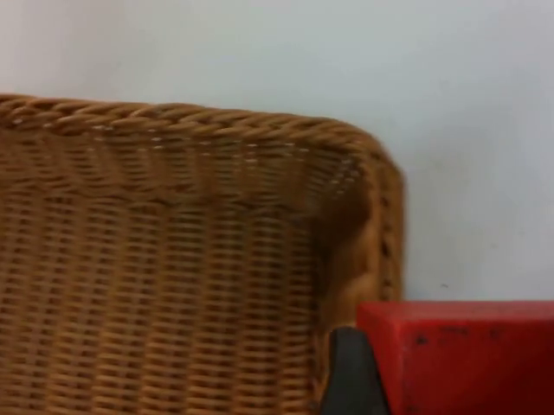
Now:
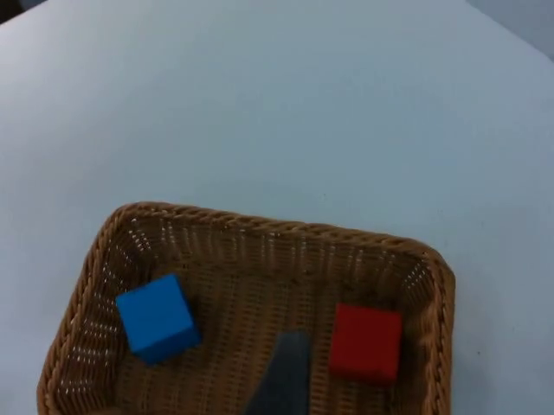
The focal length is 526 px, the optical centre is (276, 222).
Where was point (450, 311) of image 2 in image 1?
[399, 238]
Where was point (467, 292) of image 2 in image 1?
[428, 195]
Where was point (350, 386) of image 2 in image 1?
[251, 360]
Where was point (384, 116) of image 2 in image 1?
out of view
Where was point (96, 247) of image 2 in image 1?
out of view
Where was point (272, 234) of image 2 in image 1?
[98, 128]
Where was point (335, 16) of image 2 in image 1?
out of view
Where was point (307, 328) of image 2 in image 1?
[183, 274]
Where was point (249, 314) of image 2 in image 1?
[90, 260]
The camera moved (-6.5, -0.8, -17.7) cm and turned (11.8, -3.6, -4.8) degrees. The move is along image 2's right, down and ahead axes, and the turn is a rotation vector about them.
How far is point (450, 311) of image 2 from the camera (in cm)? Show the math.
Same point in image 1: (399, 238)
Lens distortion: small
Corrected for the turn = (399, 238) rotated by (-11.8, 3.6, 4.8) degrees = (432, 362)
Shift in y = 362 − 311 = 51 px
Pixels from centre = 362 − 222 = 140 px
Depth = (focal length × move down − pixels from centre × move ahead) ÷ shift = (526 × (-0.8) − 140 × (-17.7)) ÷ 51 = (-420.8 − (-2478)) ÷ 51 = 2057.2 ÷ 51 = 40.3 cm
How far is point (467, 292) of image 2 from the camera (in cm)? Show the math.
Same point in image 1: (428, 195)
Lens distortion: small
Corrected for the turn = (428, 195) rotated by (-11.8, 3.6, 4.8) degrees = (464, 319)
Shift in y = 319 − 292 = 27 px
Pixels from centre = 319 − 222 = 97 px
Depth = (focal length × move down − pixels from centre × move ahead) ÷ shift = (526 × (-0.8) − 97 × (-17.7)) ÷ 27 = (-420.8 − (-1716.9)) ÷ 27 = 1296.1 ÷ 27 = 48.0 cm
